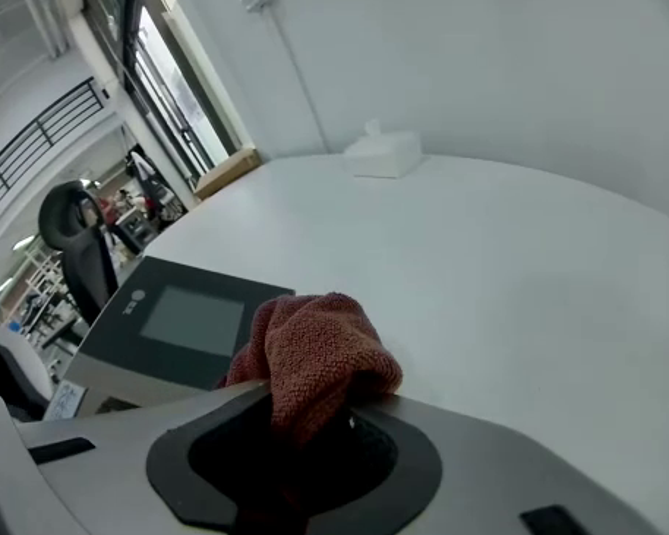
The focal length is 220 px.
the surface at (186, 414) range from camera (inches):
2.1
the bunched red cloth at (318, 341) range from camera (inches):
3.4
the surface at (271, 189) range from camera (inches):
19.6
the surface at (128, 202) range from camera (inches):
101.4
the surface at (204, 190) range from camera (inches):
29.4
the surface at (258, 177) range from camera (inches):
25.7
